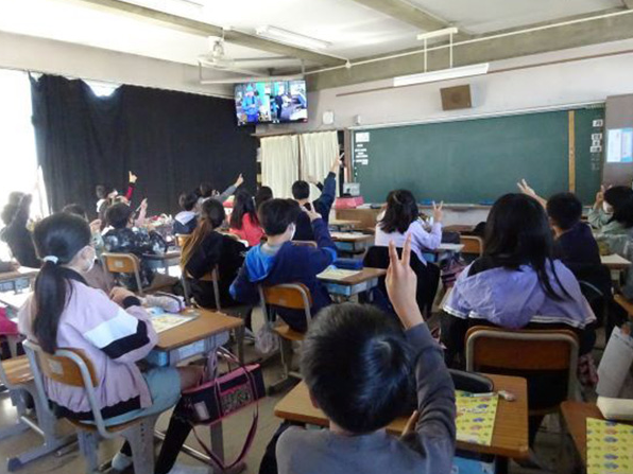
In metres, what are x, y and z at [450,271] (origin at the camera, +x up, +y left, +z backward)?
(-0.32, -1.23, -4.52)

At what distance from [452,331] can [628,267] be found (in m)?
2.09

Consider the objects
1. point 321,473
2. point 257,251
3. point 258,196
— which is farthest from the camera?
point 258,196

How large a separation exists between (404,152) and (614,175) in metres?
2.72

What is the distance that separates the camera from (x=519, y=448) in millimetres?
1092

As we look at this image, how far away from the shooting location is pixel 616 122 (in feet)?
17.5

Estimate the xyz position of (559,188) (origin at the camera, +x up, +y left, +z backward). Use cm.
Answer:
(60, -297, -601)

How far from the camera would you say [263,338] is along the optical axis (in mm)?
3039

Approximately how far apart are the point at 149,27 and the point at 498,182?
465 centimetres

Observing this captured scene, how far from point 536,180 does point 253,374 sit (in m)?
5.15

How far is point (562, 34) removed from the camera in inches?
227

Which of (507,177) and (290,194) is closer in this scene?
(507,177)

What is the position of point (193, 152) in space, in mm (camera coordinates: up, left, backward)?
(1352, 1950, -7834)

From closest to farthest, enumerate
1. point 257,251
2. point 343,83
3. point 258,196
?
point 257,251 → point 258,196 → point 343,83

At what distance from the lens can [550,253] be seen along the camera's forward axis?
1952mm

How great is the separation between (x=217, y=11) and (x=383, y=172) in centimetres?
340

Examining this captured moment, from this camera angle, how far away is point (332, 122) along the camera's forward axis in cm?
790

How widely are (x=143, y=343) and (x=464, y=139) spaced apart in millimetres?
5676

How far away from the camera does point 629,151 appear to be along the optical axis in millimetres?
5333

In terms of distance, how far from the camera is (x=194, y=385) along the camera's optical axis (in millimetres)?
2233

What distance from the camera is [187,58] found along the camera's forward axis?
22.9 feet

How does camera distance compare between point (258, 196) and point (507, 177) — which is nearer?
point (258, 196)

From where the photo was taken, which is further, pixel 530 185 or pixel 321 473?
pixel 530 185
